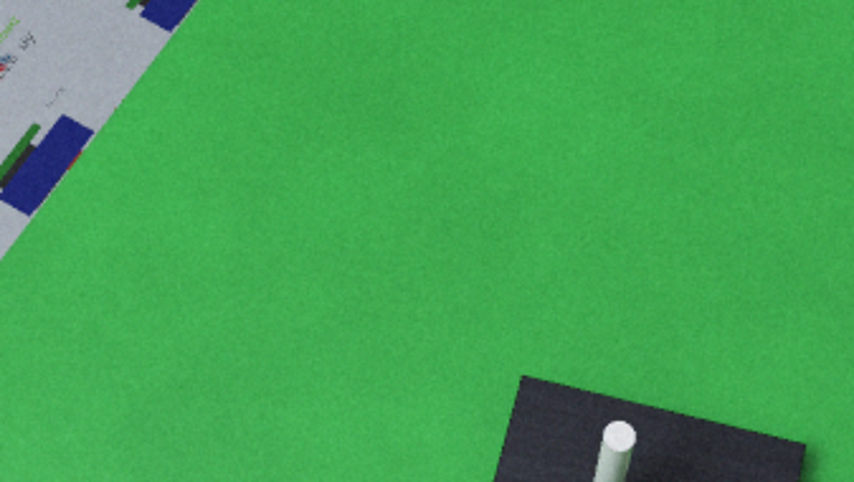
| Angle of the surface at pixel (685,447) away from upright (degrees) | 90 degrees |
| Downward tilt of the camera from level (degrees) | 65 degrees |
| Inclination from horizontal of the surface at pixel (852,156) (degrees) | 0 degrees |
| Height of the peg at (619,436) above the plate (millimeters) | 60 millimeters |
